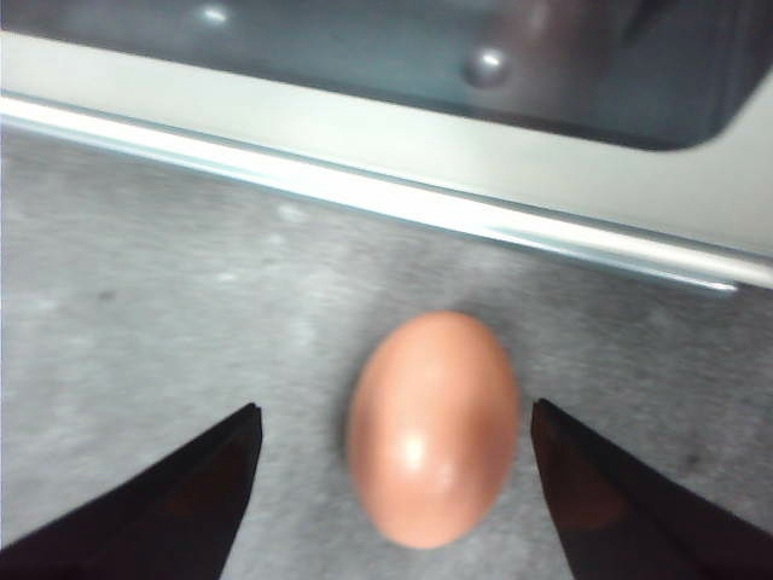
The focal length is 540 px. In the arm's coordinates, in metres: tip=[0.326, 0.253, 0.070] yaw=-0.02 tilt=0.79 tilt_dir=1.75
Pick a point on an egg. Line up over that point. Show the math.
Egg: at (433, 423)
Where the gripper would land: (406, 425)
Error right in the image ≈ 0.007 m
Error up in the image ≈ 0.001 m
Image right, in the arm's axes = (cos(yaw), sin(yaw)) = (cos(-0.02), sin(-0.02)) = (1.000, -0.020)
Image up, in the arm's axes = (-sin(yaw), cos(yaw)) = (0.020, 1.000)
Move = error right × image right + error up × image up = 0.007 × (1.000, -0.020) + 0.001 × (0.020, 1.000) = (0.007, 0.001) m
New position = tip + move = (0.326, 0.253) + (0.007, 0.001) = (0.333, 0.254) m
Distance to move = √(0.007² + 0.001²) = 0.007 m
Lined up already (within 0.02 m)? 0.007 < 0.02, so yes
